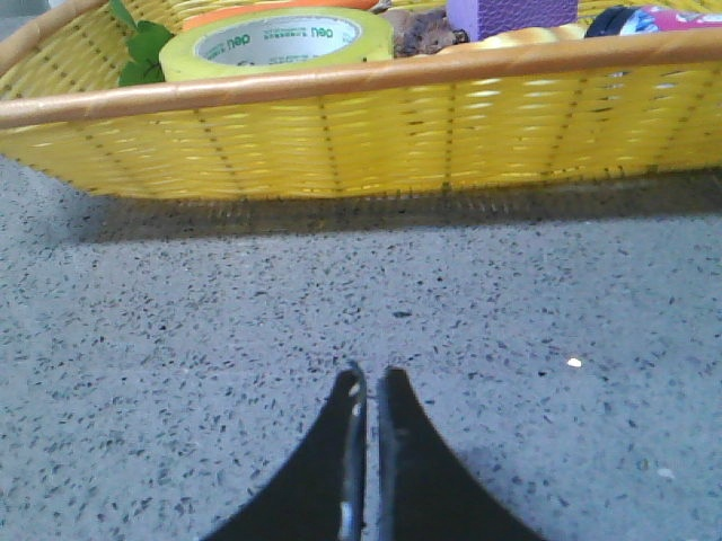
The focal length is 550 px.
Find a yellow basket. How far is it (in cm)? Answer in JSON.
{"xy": [339, 135], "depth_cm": 20.9}
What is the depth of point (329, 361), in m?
0.18
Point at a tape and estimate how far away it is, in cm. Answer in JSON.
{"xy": [276, 42], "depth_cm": 31.1}
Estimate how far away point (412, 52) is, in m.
0.34
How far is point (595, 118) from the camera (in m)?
0.20
